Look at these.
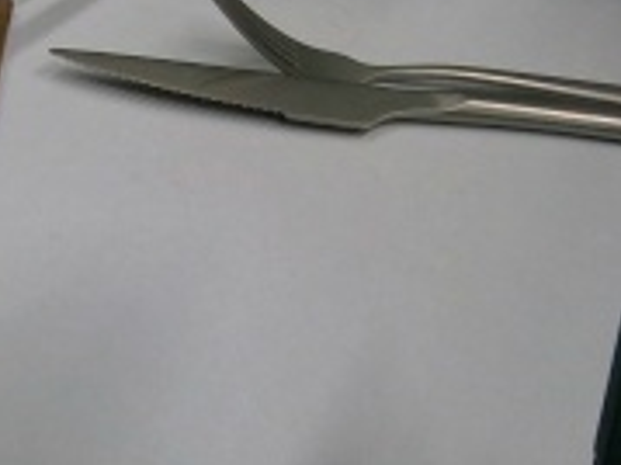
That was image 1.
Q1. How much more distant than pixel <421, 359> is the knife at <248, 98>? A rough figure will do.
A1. about 43 millimeters

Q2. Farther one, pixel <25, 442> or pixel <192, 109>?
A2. pixel <192, 109>

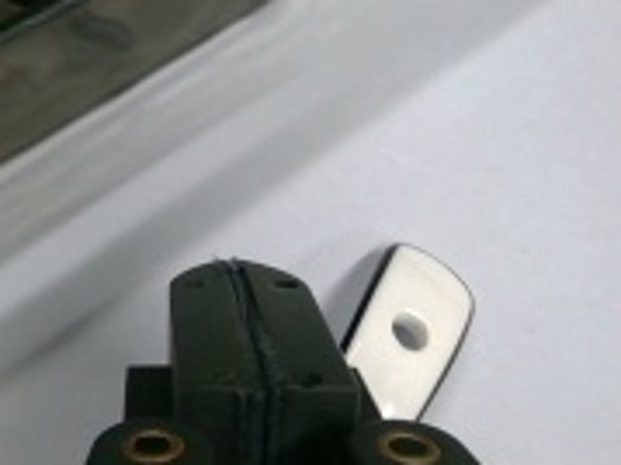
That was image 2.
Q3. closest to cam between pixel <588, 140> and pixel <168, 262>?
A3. pixel <168, 262>

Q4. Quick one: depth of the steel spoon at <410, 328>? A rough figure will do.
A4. about 133 millimeters

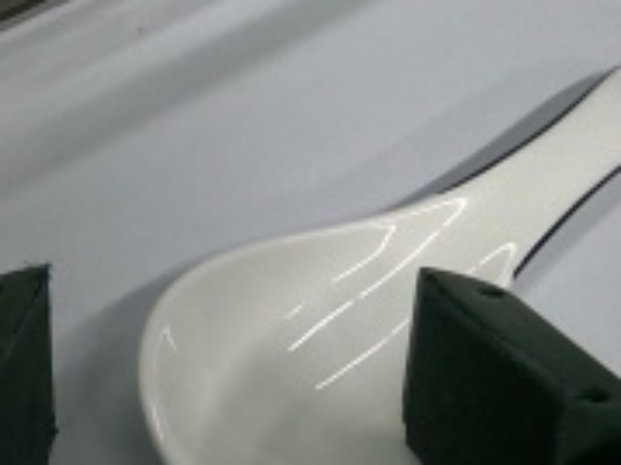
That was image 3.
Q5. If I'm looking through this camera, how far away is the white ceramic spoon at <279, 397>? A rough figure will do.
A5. about 102 millimeters

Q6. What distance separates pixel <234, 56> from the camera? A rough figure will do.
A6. about 153 millimeters

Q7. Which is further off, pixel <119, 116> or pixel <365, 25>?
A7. pixel <365, 25>

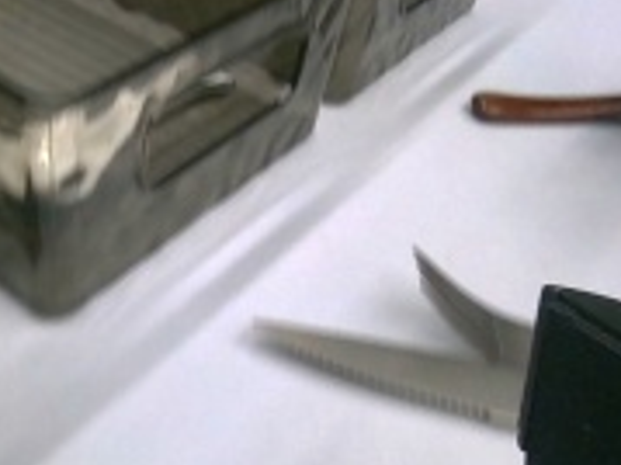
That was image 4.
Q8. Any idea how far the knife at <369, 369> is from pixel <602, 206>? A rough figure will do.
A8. about 146 millimeters

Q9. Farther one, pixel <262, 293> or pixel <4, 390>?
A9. pixel <262, 293>

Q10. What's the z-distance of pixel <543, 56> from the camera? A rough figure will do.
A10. about 407 millimeters

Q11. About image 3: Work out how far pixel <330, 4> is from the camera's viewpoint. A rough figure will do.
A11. about 167 millimeters

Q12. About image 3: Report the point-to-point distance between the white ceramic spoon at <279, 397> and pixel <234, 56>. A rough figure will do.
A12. about 78 millimeters

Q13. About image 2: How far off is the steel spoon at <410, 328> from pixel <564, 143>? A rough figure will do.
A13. about 53 millimeters

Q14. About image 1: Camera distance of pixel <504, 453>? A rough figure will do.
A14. about 171 millimeters

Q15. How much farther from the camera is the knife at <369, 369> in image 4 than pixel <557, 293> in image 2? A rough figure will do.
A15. 79 millimeters

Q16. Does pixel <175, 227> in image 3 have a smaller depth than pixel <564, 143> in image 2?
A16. yep

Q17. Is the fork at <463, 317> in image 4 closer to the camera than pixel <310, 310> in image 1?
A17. nope

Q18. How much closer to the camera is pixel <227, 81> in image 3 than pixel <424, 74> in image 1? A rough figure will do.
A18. 111 millimeters

